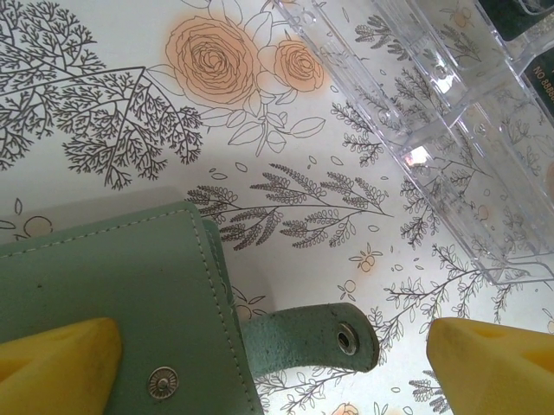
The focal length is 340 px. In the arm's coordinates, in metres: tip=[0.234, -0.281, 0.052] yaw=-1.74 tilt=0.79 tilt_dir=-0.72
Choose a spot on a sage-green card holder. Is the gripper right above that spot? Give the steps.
Sage-green card holder: pixel (122, 286)
Going straight down, the gripper lands at: (239, 317)
Error right in the picture ≈ -0.041 m
Error up in the picture ≈ 0.013 m
Picture right, in the arm's axes = (cos(yaw), sin(yaw)) = (cos(-1.74), sin(-1.74)) = (-0.168, -0.986)
Picture up, in the arm's axes = (-sin(yaw), cos(yaw)) = (0.986, -0.168)
Move = error right · picture right + error up · picture up = -0.041 · (-0.168, -0.986) + 0.013 · (0.986, -0.168) = (0.020, 0.038) m
Target = tip + move = (0.234, -0.281) + (0.020, 0.038) = (0.254, -0.243) m
Distance to move = √(0.020² + 0.038²) = 0.043 m
Lined up (within 0.02 m)? 0.043 ≥ 0.02, so no
